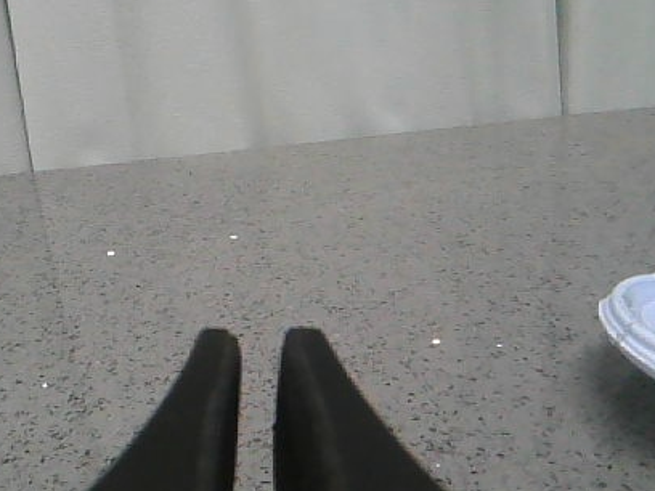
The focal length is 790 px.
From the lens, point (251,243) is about 46 cm away.
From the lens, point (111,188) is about 56 cm away.
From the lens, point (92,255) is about 45 cm away.
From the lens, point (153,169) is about 60 cm away.
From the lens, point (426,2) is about 61 cm away.
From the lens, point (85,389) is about 33 cm away.
